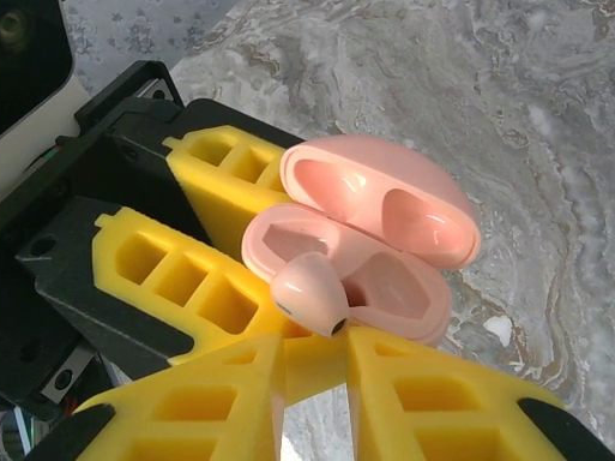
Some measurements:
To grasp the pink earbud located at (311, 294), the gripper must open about twelve millimetres.
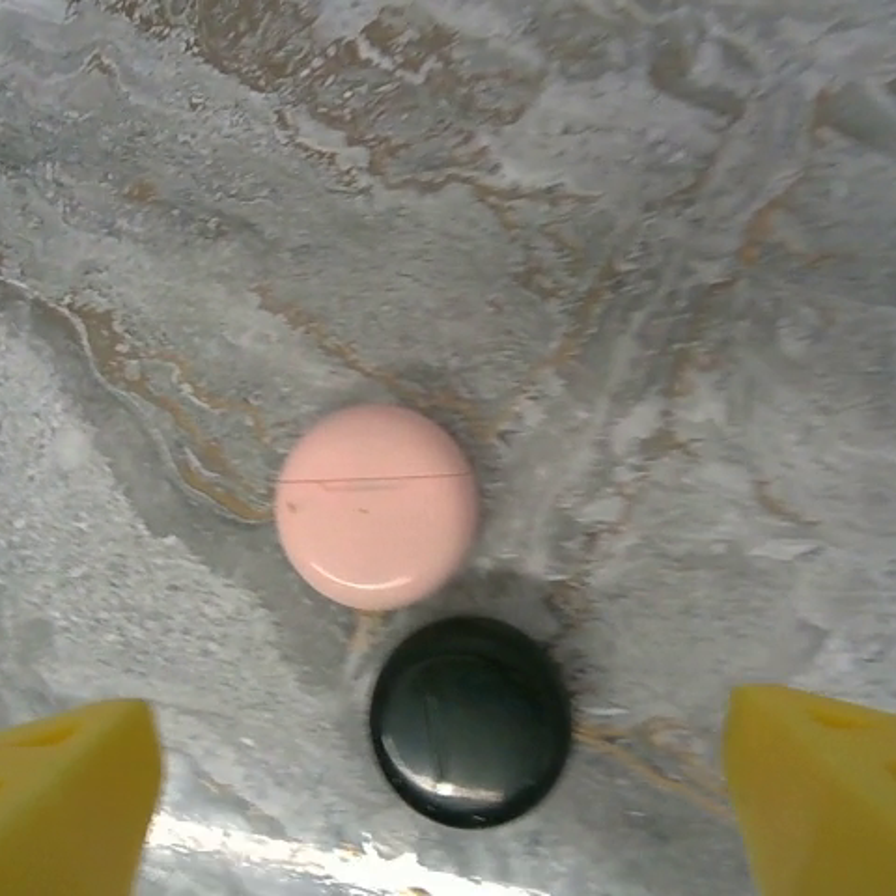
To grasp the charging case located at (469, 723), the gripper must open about forty-eight millimetres.
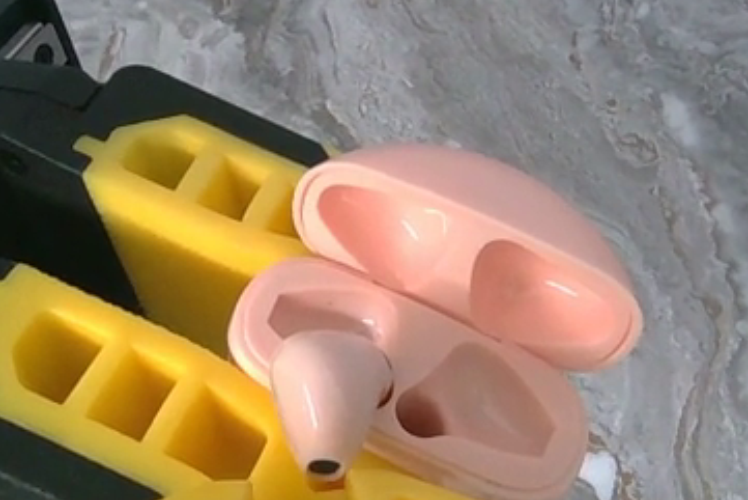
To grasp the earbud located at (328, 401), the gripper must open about eleven millimetres.
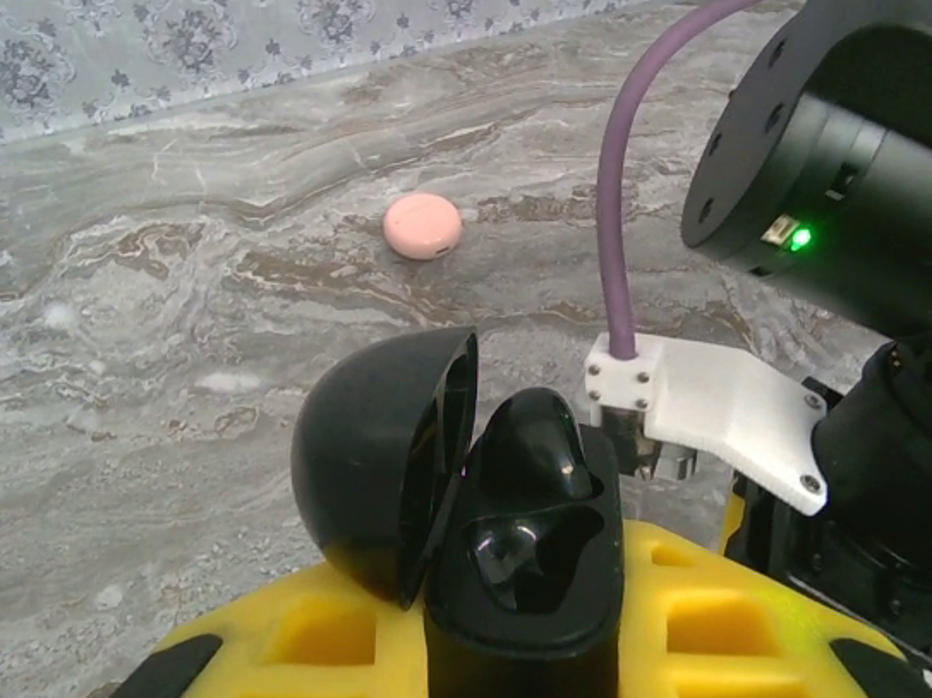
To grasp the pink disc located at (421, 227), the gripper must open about forty-nine millimetres.
